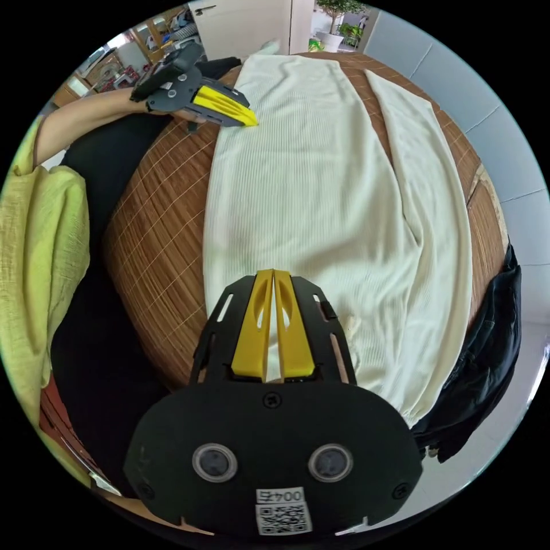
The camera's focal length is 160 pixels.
**Question:** Checking: how far is point (285, 241) from my camera right now?
**Answer:** 20.2 centimeters

**Question:** Camera-to-point (401, 315) range?
**Answer:** 19.7 centimeters

**Question:** Say the depth of point (388, 393).
**Answer:** 20.7 centimeters

**Question:** what's the real distance point (285, 241) to point (388, 393)
**Answer:** 32.1 centimeters

**Question:** depth from camera for point (380, 239)
**Answer:** 19.6 centimeters

